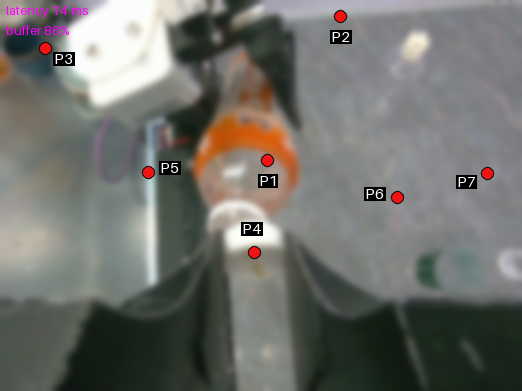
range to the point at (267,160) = 173 millimetres
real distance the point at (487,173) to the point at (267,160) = 606 millimetres
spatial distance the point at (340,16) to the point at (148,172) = 542 millimetres
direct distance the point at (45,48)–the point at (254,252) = 697 millimetres
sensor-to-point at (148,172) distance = 593 millimetres
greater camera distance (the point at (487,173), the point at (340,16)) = The point at (340,16)
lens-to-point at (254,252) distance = 134 millimetres
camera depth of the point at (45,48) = 607 millimetres
